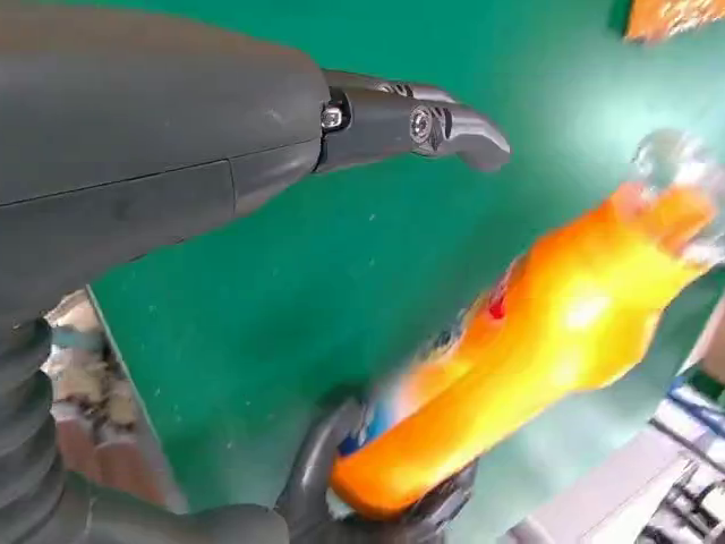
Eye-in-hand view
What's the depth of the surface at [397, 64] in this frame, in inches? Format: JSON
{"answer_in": 9.7}
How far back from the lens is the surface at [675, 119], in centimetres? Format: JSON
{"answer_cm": 40.9}
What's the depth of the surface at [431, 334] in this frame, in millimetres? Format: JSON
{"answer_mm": 379}
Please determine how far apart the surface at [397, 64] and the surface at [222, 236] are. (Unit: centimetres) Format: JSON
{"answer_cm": 12.3}
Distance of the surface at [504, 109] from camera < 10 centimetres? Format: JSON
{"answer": false}
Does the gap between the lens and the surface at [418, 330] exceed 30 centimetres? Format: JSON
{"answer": true}
